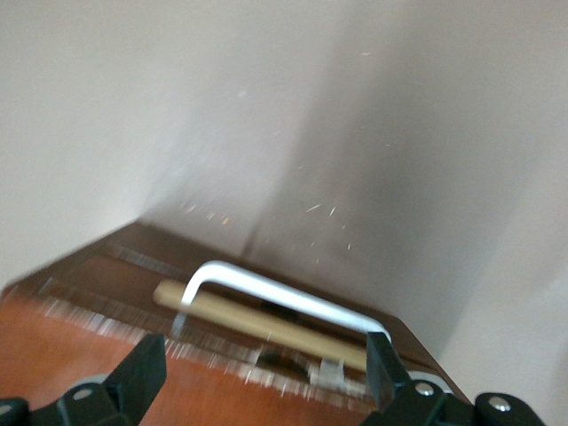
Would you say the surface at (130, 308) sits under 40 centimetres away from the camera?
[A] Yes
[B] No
A
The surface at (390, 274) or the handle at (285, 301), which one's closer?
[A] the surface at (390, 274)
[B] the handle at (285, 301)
B
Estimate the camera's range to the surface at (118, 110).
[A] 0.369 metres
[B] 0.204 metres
A
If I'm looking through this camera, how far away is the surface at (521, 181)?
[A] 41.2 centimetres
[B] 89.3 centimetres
A
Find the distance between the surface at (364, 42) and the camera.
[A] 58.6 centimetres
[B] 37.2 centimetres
B
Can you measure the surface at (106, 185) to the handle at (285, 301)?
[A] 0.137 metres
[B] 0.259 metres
B
